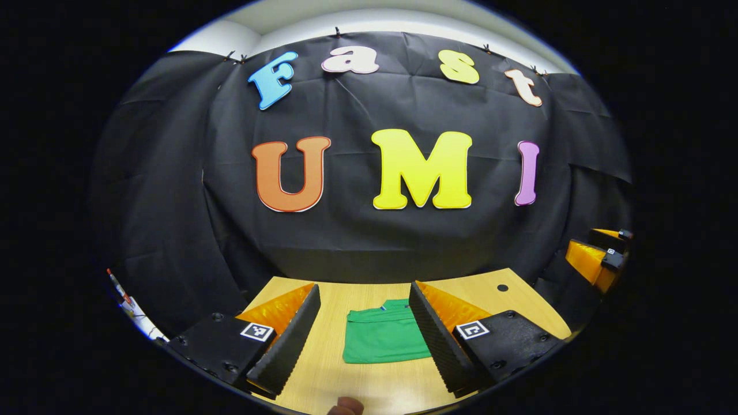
1. How far would I have to move to get from the spot at (336, 193) to the spot at (511, 283) in a straight line?
A) 0.221 metres B) 0.420 metres C) 0.799 metres D) 0.116 metres
C
2. How far away from the viewer does the spot at (301, 260) sit?
A) 0.652 metres B) 0.449 metres
A
3. What's the camera depth reading for the spot at (328, 75)?
A) 0.340 metres B) 0.520 metres
B
4. Based on this photo, what's the distance between the spot at (301, 260) and the spot at (286, 108)?
A) 0.328 metres B) 1.373 metres C) 0.160 metres D) 0.671 metres
D
5. The spot at (511, 283) — depth?
A) 0.315 metres B) 0.522 metres
B
